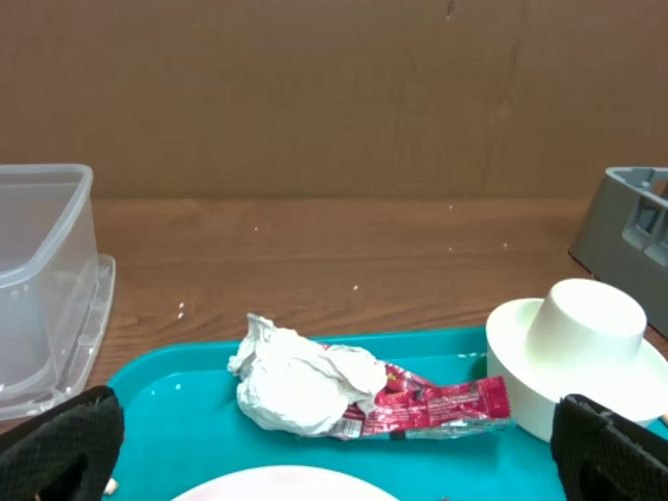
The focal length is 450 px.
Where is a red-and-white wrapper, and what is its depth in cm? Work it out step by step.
Pixel: (423, 409)
Edge pixels: (419, 377), (420, 437)
Size in pixels = √((420 − 419)² + (437 − 377)²) = 60 px
True size ≈ 3.8 cm
Depth = focal length × true size ÷ size in pixels = 450 × 3.8 ÷ 60 = 28.5 cm
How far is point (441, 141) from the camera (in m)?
0.61
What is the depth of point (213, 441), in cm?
27.8
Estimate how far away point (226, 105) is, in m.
0.55
